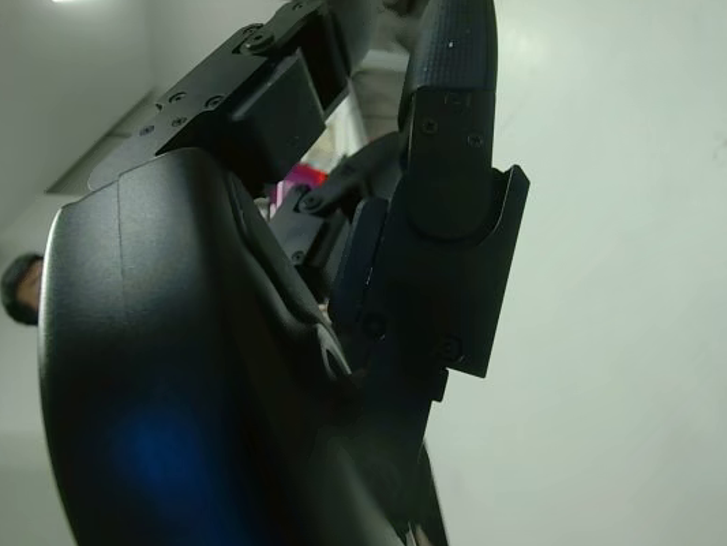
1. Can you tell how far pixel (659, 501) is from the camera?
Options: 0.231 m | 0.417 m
0.231 m
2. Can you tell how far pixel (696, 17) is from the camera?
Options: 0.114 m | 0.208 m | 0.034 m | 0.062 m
0.208 m
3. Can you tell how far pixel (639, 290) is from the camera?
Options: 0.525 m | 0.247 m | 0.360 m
0.247 m
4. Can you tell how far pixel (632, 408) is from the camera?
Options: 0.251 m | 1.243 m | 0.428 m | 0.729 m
0.251 m
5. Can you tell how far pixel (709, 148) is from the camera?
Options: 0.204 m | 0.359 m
0.204 m
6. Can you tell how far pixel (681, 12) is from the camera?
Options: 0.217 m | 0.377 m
0.217 m
